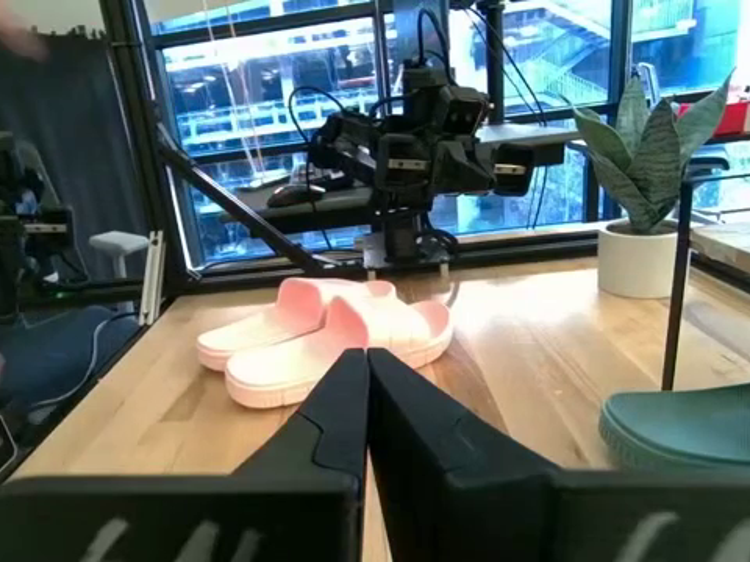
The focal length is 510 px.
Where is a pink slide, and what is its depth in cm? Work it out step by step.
Location: (292, 317)
Edge pixels: (196, 348), (355, 283)
Apparent size = √((355 - 196)² + (348 - 283)²) = 172 px
Real size ≈ 20.1 cm
Distance = focal length · real size / apparent size = 510 · 20.1 / 172 = 59.6 cm
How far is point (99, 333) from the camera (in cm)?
69.0
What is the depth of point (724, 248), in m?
0.296
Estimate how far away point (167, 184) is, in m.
0.751
